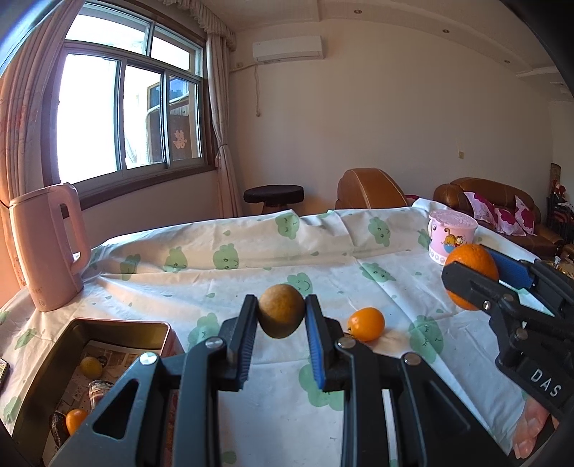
Prompt: From this vantage point, how far off is the spot at [288, 181]?
[1] 2.44 meters
[2] 1.18 meters
Response: [1]

Prompt: Tell me how far into the scene the spot at [359, 246] sits, measured from the camera.
[1] 0.23 meters
[2] 0.37 meters
Response: [2]

Prompt: Is distance camera to the spot at [143, 167] smaller than 0.9 meters?
[1] Yes
[2] No
Response: [2]

